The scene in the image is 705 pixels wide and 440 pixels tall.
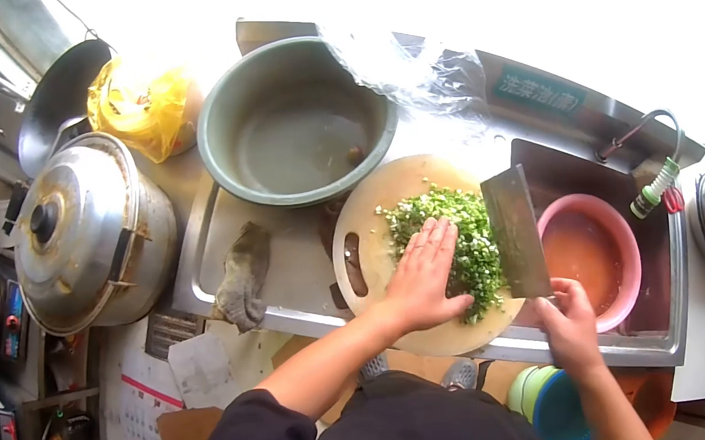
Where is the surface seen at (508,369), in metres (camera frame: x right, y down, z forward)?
(0.644, 0.624, 1.295)

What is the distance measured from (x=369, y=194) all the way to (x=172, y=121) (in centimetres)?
39.0

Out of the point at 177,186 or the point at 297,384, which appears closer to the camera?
the point at 297,384

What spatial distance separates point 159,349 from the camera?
130.8 centimetres

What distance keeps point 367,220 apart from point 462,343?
0.27 meters

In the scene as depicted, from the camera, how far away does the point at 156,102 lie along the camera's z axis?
52.3 centimetres

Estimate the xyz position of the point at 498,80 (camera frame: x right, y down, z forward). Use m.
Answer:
(0.287, -0.300, 0.656)

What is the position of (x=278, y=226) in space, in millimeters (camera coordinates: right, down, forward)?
(-140, 10, 666)

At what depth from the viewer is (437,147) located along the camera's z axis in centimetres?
70.5

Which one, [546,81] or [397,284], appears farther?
[546,81]

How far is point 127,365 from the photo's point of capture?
132.2 centimetres

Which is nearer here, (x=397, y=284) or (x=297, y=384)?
(x=297, y=384)

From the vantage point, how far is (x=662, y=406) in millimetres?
815

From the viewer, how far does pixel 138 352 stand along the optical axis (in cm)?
134.0

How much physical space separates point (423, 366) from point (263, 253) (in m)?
0.91

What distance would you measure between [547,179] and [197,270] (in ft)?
5.94

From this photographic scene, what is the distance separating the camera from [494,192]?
1.639ft

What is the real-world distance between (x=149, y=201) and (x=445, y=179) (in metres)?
0.54

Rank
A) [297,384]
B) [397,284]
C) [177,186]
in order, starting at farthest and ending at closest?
[177,186]
[397,284]
[297,384]

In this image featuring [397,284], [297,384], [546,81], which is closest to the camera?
[297,384]

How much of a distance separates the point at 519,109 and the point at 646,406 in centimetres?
118.7

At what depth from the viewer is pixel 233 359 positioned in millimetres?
1305

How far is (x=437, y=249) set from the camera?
0.48 meters
